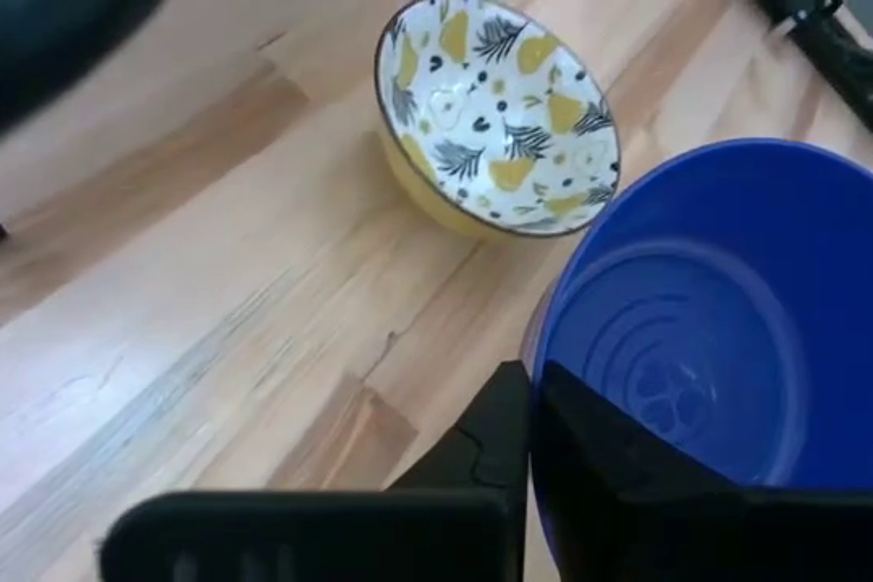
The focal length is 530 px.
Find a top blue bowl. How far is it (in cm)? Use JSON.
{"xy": [760, 314], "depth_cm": 15.0}
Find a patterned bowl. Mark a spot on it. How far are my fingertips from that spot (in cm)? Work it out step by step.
Where the fingertips would meet: at (534, 387), depth ~ 11.0 cm
Patterned bowl: at (498, 134), depth ~ 27.7 cm
Forward = object depth - fingertip depth = 27.7 - 11.0 = 16.7 cm
Right of the fingertips ~ -0.3 cm
Down from the fingertips ~ -10.4 cm
Distance = sqrt(forward**2 + right**2 + down**2) = sqrt(16.7**2 + (-0.3)**2 + (-10.4)**2) = 19.7 cm
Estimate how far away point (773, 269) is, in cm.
14.4
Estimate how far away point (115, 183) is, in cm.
19.5
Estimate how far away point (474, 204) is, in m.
0.257
